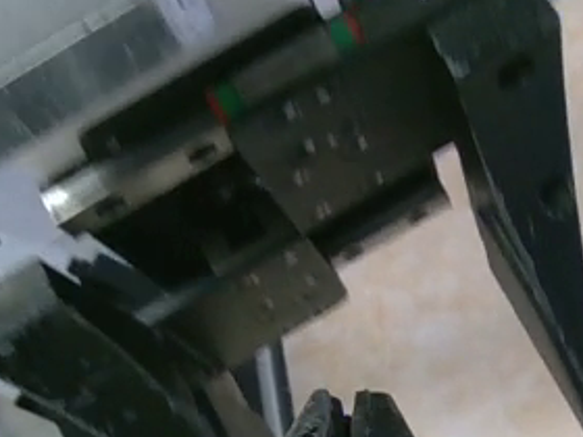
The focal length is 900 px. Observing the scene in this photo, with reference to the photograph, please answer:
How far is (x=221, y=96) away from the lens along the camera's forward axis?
0.541ft

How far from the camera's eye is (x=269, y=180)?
0.587 feet

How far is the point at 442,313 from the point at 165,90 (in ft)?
1.241

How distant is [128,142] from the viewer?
172mm

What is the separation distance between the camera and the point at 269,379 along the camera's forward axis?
0.556 m

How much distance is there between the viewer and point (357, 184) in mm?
193

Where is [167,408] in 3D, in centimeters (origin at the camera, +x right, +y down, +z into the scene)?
(-2.5, 3.9, 18.4)

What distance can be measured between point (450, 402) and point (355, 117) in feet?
1.082

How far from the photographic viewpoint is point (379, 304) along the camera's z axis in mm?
551

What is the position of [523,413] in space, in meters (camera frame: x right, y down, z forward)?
(0.119, 0.099, 0.444)

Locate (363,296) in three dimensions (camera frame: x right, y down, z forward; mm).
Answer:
(46, 49, 563)

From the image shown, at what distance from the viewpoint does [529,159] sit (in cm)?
17.2

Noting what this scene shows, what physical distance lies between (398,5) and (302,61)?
0.020 metres

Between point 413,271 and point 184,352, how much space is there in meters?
0.357

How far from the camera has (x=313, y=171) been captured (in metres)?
0.183

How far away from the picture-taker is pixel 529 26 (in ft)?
0.506

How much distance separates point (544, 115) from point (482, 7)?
24 mm

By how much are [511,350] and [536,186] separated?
1.036 ft
